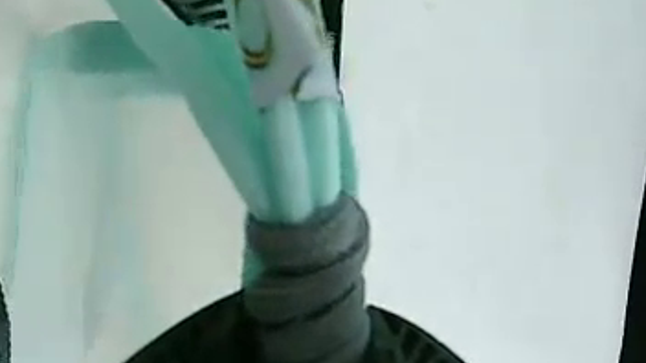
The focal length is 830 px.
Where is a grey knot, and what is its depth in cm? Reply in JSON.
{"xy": [307, 301], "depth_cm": 11.8}
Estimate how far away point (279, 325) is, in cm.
12.0
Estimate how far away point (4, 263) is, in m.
0.27
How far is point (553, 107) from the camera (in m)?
0.34
